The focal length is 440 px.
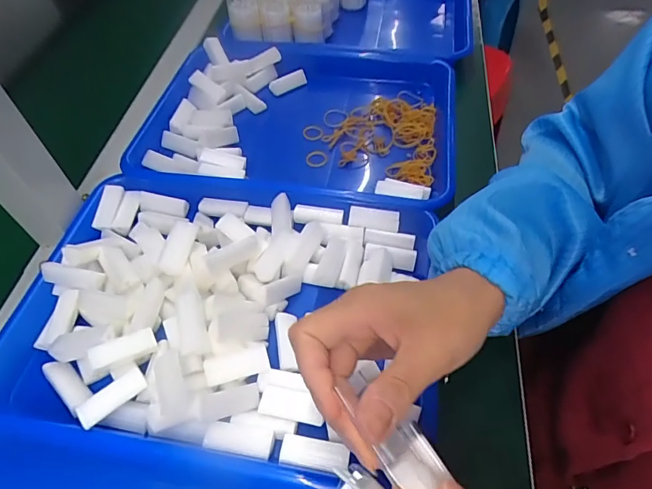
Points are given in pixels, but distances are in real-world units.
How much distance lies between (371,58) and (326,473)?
1.556 ft

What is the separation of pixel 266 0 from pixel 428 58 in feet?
0.751

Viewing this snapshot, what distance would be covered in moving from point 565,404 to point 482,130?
1.647 feet

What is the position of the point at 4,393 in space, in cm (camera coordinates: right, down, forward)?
(-23.5, 10.9, 31.5)

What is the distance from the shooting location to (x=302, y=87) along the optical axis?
0.567 metres

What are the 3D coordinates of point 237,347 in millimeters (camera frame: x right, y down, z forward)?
(-66, 77, 325)

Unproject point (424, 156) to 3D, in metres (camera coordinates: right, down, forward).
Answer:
(0.104, -0.093, 0.466)

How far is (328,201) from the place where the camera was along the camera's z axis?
1.357 feet

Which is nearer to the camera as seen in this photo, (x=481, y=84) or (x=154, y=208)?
(x=154, y=208)

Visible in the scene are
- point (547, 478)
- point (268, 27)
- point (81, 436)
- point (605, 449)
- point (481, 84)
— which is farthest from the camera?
point (481, 84)

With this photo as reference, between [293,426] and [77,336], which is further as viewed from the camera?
[77,336]

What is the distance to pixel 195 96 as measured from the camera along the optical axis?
51.8cm

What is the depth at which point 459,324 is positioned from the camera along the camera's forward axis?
23.7 centimetres

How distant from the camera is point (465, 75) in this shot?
607 millimetres

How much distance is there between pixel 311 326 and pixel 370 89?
41.8 centimetres

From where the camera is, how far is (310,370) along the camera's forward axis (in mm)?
224

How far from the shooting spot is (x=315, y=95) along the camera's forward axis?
0.577 metres

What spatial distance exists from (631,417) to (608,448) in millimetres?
26

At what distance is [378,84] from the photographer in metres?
0.562

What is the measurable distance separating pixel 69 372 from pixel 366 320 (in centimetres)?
24.0

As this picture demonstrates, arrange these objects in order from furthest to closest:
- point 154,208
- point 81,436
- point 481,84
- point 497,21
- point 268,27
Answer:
point 497,21 → point 481,84 → point 268,27 → point 154,208 → point 81,436

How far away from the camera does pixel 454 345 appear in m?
0.233
